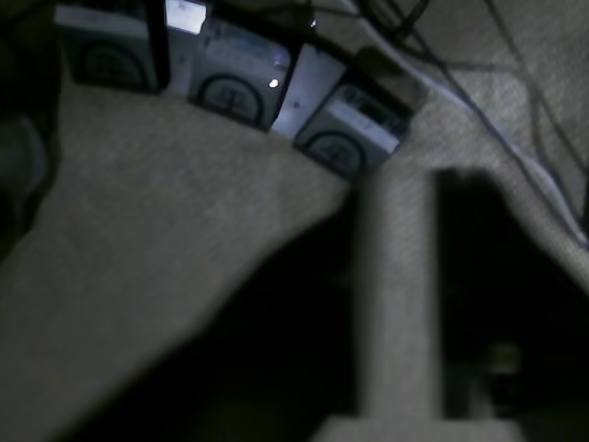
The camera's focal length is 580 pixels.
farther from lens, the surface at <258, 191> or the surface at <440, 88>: surface at <258, 191>
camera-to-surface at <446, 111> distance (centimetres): 61.7
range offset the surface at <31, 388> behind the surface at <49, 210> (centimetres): 24.0
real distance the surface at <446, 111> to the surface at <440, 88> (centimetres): 2.9
